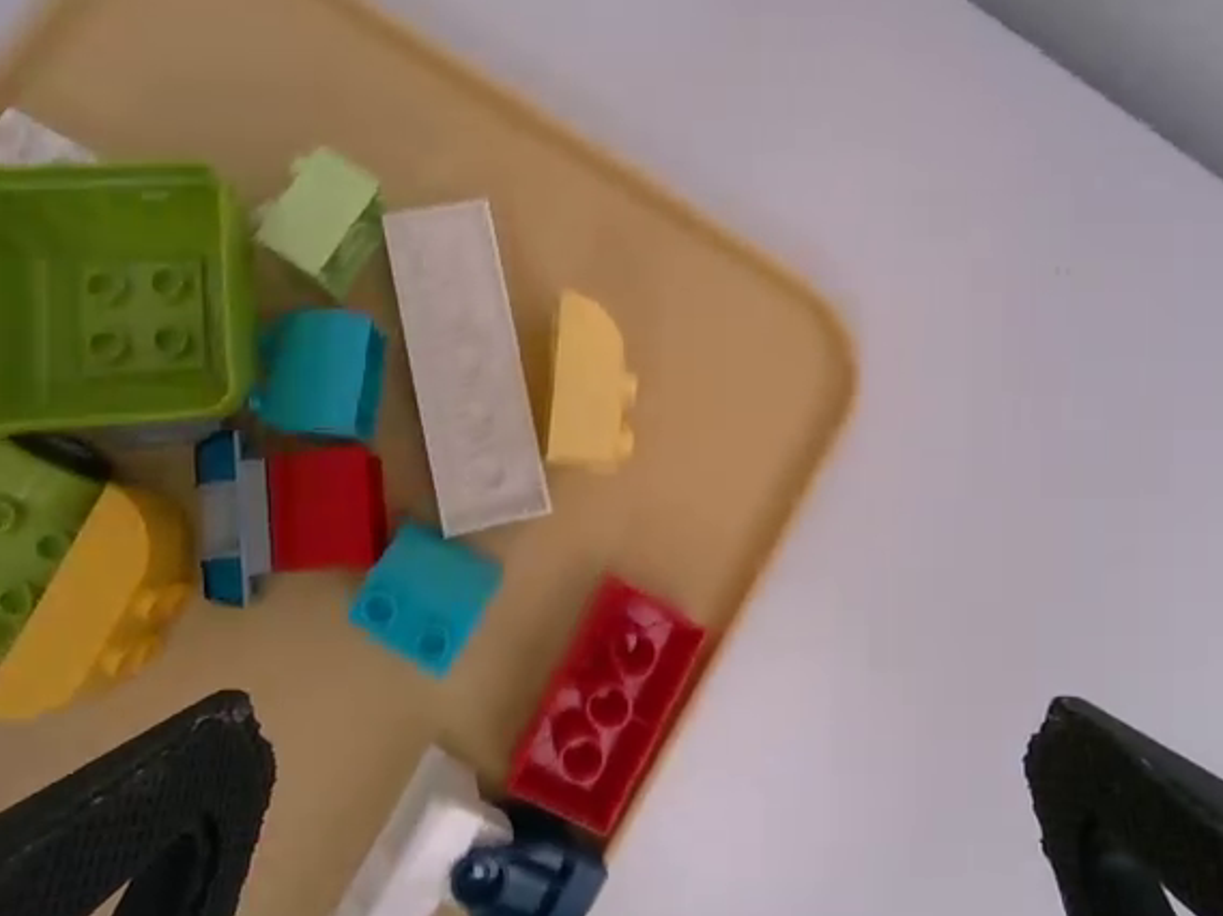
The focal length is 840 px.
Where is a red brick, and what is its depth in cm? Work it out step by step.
Pixel: (613, 708)
Endpoints: (553, 813), (663, 599)
Size in pixels = √((663 − 553)² + (813 − 599)²) = 241 px
True size ≈ 6.6 cm
Depth = focal length × true size / size in pixels = 840 × 6.6 / 241 = 23.0 cm
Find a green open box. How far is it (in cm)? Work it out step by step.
Pixel: (142, 345)
Endpoints: (98, 164), (98, 426)
Size in pixels = 426 − 164 = 262 px
True size ≈ 6.6 cm
Depth = focal length × true size / size in pixels = 840 × 6.6 / 262 = 21.2 cm
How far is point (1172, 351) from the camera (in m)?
0.30
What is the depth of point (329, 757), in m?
0.25
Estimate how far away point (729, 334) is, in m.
0.28
